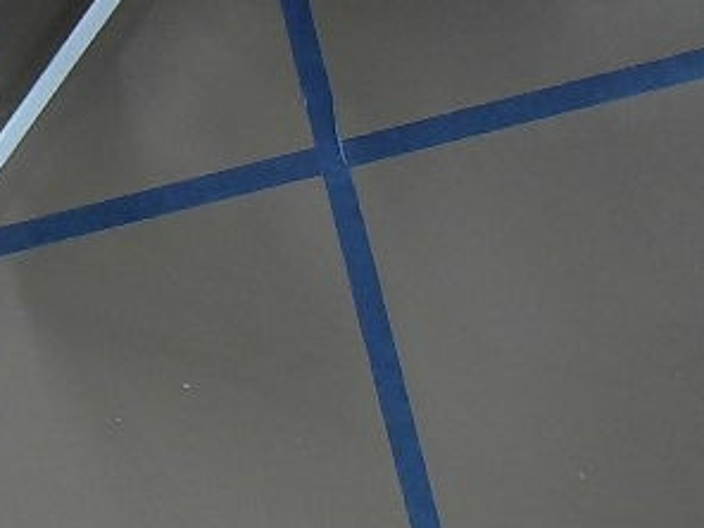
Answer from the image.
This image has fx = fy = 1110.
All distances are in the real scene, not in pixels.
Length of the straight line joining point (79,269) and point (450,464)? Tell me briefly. Estimated: 142 mm.
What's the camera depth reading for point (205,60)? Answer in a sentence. It's about 384 mm away.
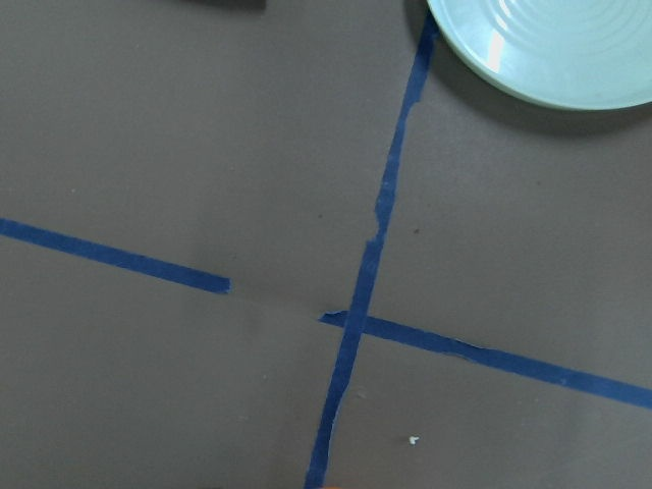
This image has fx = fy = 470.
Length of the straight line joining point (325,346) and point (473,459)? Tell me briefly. Estimated: 95 mm.
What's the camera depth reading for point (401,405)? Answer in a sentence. It's about 248 mm away.
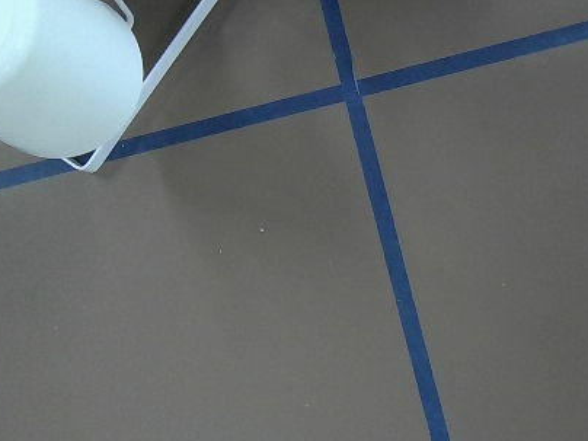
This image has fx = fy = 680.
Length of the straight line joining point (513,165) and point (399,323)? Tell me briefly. Estimated: 107 mm.
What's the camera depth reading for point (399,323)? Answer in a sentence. It's about 367 mm away.
